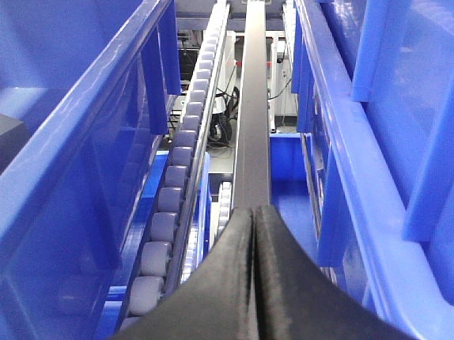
[INFO] end effector to the roller track seen at (183,175) axial: 294 mm
[INFO] required lateral move for the roller track seen at (183,175): left
